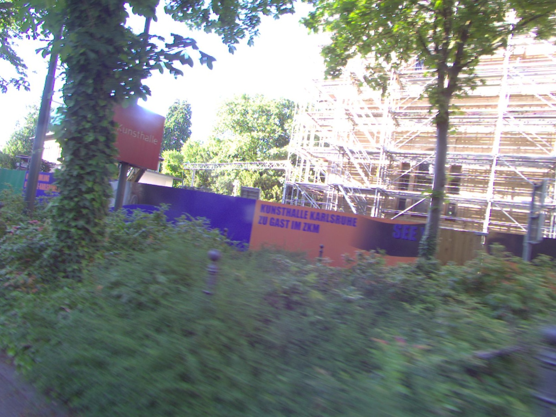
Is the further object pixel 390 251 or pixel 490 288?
pixel 390 251

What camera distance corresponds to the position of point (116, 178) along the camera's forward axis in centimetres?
443

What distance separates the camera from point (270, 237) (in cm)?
953

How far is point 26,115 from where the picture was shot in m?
64.4

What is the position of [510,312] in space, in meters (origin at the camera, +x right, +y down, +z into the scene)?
(2.92, 1.26, 4.14)

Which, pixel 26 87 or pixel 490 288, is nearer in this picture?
pixel 490 288

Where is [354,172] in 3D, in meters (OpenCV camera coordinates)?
(4.75, -2.14, 21.01)

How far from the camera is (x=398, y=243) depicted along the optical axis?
8638 mm

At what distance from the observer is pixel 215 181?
151 feet

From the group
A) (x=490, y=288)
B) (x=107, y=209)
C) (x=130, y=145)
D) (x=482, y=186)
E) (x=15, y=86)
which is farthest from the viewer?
(x=482, y=186)

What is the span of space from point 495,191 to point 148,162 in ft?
55.0

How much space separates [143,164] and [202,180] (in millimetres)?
39458

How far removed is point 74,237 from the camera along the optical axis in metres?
4.14

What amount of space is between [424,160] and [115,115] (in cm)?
1715

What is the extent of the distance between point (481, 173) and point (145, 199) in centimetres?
1645

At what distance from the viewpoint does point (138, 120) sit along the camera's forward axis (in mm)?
8640

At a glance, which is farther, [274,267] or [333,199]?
[333,199]

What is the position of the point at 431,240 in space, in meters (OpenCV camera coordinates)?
(3.30, 0.67, 7.21)

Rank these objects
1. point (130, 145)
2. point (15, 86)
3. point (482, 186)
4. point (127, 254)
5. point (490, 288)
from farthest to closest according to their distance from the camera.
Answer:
point (482, 186), point (15, 86), point (130, 145), point (127, 254), point (490, 288)

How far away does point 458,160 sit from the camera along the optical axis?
56.2 feet

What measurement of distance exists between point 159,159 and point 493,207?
16399 mm

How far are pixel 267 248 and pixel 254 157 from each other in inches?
1858

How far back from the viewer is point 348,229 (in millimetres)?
9100
